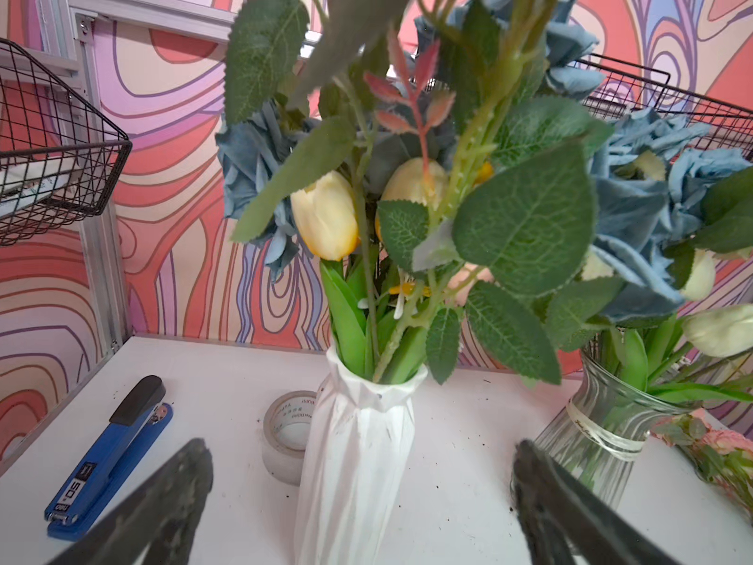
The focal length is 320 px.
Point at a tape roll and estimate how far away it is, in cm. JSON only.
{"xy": [287, 418], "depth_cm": 43.1}
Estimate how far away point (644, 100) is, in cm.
49.1
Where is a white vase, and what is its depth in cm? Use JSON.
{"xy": [362, 418], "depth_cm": 20.2}
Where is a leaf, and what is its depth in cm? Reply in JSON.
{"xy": [271, 22], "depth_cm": 11.6}
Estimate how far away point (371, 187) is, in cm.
15.1
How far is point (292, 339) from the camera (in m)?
0.608
